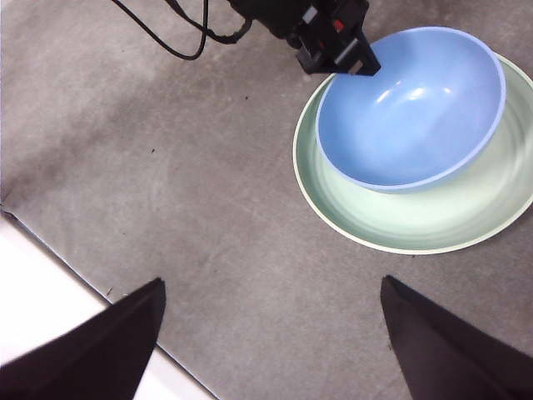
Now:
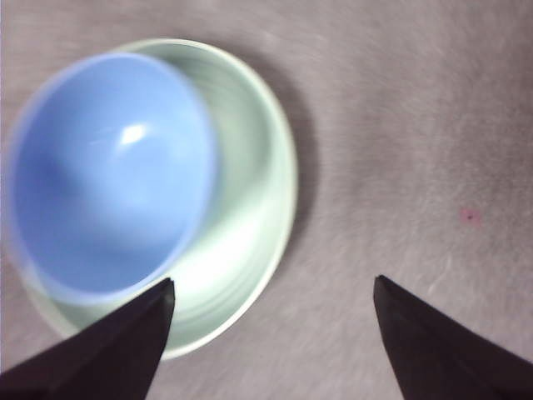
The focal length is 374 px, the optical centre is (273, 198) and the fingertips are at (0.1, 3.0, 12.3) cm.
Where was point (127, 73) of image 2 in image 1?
[453, 48]
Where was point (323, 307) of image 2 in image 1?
[516, 281]
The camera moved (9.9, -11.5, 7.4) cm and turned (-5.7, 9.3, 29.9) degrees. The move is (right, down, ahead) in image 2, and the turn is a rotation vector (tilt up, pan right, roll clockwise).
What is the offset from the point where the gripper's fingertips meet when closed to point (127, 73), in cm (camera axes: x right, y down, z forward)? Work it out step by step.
In image 1: (453, 48)
Lens distortion: small
Corrected for the turn = (453, 48) rotated by (5.7, -9.3, -29.9) degrees = (287, -44)
Parallax in x = 287 − 127 = 160 px
Pixels from centre = 287 − 273 = 14 px
Depth = (focal length × move right − pixels from centre × move ahead) / parallax = (374 × 9.9 − 14 × 7.4) / 160 = (3702.6 − 103.6) / 160 = 3599 / 160 = 22.5 cm
Right of the camera = (x − centre x) × depth / focal length = (127 − 273) × 22.5 / 374 = -8.8 cm
Down from the camera = (y − centre y) × depth / focal length = (73 − 198) × 22.5 / 374 = -7.5 cm
From the fingertips = (right, down, depth) − fingertips = (-8.8, -7.5, 22.5) − (0.1, 3.0, 12.3) = (-8.9, -10.5, 10.2) cm
Between the fingers? no
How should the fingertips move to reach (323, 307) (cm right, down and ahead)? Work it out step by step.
In image 1: (516, 281)
Lens distortion: small
Corrected for the turn = (516, 281) rotated by (5.7, -9.3, -29.9) degrees = (438, 134)
Parallax in y = 134 − 307 = -173 px
Pixels from centre = 134 − 198 = -64 px
Depth = (focal length × move down − pixels from centre × move ahead) / parallax = (374 × (-11.5) − (-64) × 7.4) / (-173) = (-4301 − (-473.6)) / (-173) = -3827.4 / (-173) = 22.1 cm
Right of the camera = (x − centre x) × depth / focal length = (323 − 273) × 22.1 / 374 = 3.0 cm
Down from the camera = (y − centre y) × depth / focal length = (307 − 198) × 22.1 / 374 = 6.4 cm
From the fingertips = (right, down, depth) − fingertips = (3.0, 6.4, 22.1) − (0.1, 3.0, 12.3) = (2.9, 3.4, 9.8) cm
Between the fingers? no
